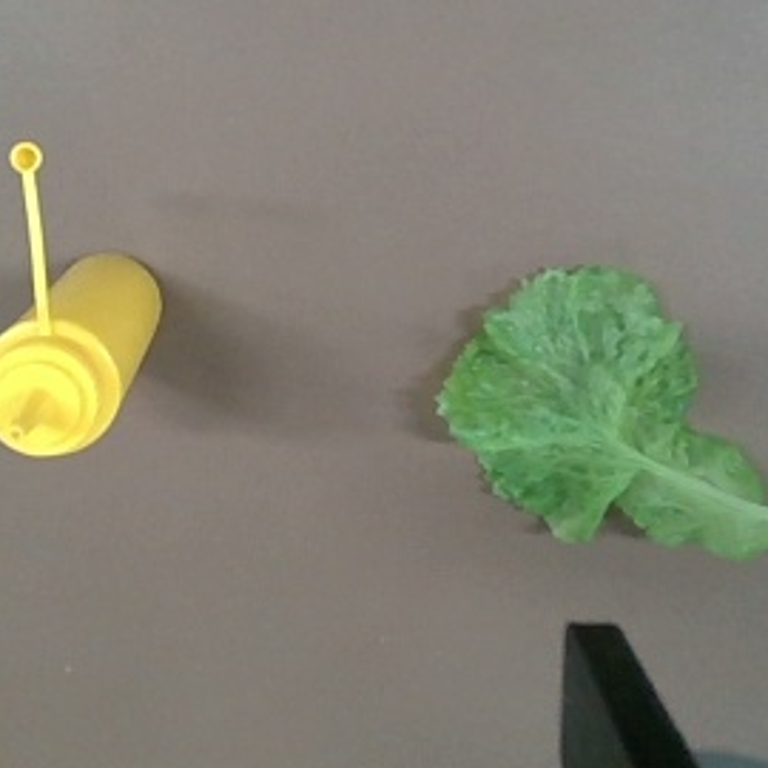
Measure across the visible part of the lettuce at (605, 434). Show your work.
Actual span ≈ 13.4 cm
Edge pixels: (509, 300), (681, 541)
Span in the image = sqrt((681 - 509)^2 + (541 - 300)^2) = 296 px
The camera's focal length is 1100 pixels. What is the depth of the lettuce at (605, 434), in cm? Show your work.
Distance from the camera = focal length * actual span / span in the image = 1100 * 13.4 / 296 = 49.8 cm
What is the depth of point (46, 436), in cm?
35.1
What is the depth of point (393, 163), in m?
0.491
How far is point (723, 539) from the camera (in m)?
0.483
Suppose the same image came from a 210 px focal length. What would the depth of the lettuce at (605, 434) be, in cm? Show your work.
Distance from the camera = focal length * actual span / span in the image = 210 * 13.4 / 296 = 9.5 cm
